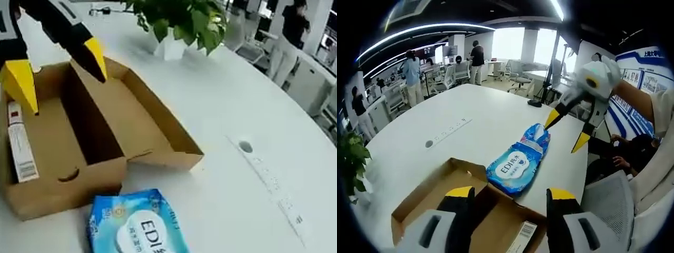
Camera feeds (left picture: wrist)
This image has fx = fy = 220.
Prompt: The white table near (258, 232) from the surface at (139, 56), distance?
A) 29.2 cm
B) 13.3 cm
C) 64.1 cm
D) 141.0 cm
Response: C) 64.1 cm

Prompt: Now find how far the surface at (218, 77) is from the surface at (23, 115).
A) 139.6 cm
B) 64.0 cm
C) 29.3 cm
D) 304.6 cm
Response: B) 64.0 cm

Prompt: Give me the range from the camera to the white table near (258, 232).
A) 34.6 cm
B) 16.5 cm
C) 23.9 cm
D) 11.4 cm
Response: A) 34.6 cm

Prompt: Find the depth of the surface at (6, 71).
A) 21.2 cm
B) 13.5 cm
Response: B) 13.5 cm

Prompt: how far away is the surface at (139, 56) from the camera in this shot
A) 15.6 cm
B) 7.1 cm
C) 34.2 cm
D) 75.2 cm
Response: D) 75.2 cm

